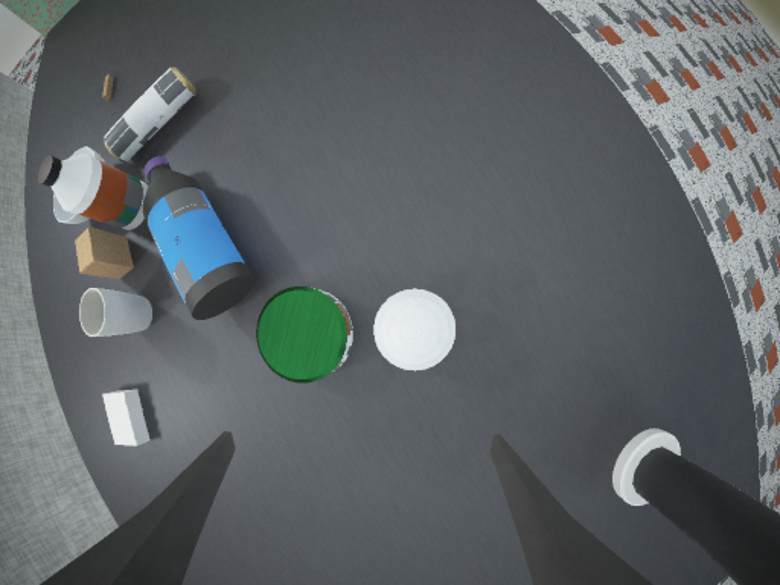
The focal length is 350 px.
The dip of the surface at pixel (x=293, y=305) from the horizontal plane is 0 degrees.
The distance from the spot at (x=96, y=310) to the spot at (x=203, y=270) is 172 millimeters.
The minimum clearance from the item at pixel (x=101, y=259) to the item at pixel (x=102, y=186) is 10 millimeters.
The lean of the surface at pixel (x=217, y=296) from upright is 1 degree.
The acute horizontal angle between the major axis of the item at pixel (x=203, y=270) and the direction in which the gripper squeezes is 53 degrees.
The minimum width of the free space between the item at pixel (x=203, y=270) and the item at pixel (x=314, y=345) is 28 millimeters.
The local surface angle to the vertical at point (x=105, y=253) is 0 degrees.
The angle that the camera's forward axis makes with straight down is 6 degrees.
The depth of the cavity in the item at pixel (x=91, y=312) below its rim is 77 millimeters.
